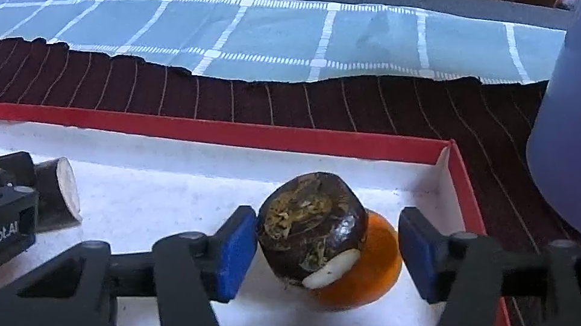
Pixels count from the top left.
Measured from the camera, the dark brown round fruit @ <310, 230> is 0.128 meters away.
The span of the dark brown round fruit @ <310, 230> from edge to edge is 0.033 meters.
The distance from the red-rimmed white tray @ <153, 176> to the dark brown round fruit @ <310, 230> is 0.140 meters.
